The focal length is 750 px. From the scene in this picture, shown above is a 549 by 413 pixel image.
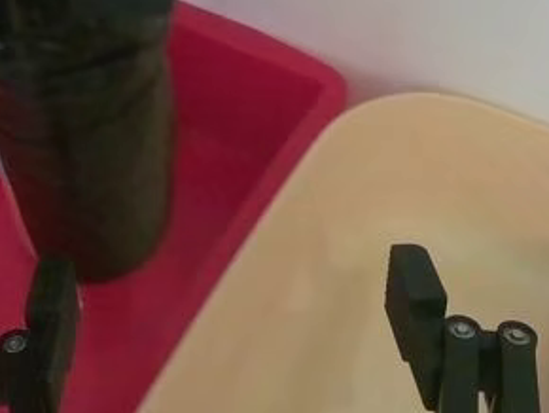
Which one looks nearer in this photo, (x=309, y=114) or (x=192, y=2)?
(x=309, y=114)

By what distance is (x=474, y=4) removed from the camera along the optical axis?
272mm

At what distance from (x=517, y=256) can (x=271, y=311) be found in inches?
4.19

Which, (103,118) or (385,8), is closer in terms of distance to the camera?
(103,118)

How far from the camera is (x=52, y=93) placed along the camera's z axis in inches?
6.28

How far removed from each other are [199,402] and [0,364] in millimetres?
144

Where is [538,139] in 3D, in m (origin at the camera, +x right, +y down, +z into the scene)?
(0.096, -0.025, 0.282)

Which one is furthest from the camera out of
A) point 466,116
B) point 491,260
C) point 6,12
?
point 491,260

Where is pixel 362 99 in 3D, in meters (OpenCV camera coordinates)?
(0.039, -0.048, 0.332)

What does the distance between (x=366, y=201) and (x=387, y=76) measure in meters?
0.05

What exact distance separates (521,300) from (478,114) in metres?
0.09

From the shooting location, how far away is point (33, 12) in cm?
13.5

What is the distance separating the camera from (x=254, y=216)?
0.879 feet

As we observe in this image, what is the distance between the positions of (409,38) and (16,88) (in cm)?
18.3

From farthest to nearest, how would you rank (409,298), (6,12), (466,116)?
(466,116) → (409,298) → (6,12)

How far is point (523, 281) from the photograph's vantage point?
32.9 cm

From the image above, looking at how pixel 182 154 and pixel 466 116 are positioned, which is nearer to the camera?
pixel 466 116

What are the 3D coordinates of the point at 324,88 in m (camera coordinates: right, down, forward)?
(0.020, -0.049, 0.306)

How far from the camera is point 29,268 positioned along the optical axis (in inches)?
12.31

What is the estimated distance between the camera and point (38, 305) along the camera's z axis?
0.14 meters

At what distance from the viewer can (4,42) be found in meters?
0.13

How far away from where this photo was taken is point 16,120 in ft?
0.53
